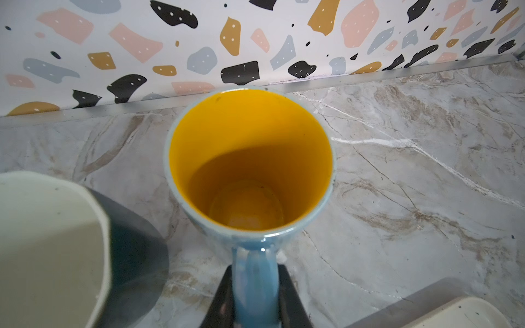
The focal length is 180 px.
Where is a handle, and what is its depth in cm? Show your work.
Position in the image: (256, 272)
Edge pixels: (233, 287), (278, 287)
Apparent span = 278 - 233 = 45 px
True span ≈ 1.7 cm
Depth = focal length × true span / apparent span = 180 × 1.7 / 45 = 6.8 cm
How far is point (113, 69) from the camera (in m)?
0.21
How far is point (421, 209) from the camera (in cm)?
22.5
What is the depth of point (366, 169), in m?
0.24
